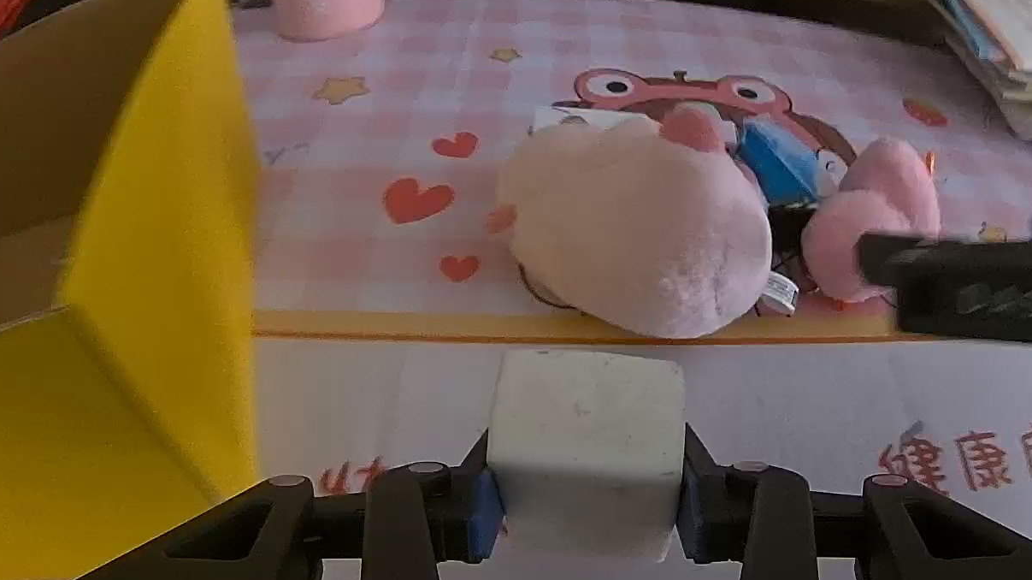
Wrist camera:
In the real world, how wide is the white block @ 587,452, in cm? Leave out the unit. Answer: 3.6
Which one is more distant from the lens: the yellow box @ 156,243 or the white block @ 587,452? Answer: yellow box
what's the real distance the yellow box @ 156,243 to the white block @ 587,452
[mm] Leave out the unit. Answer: 120
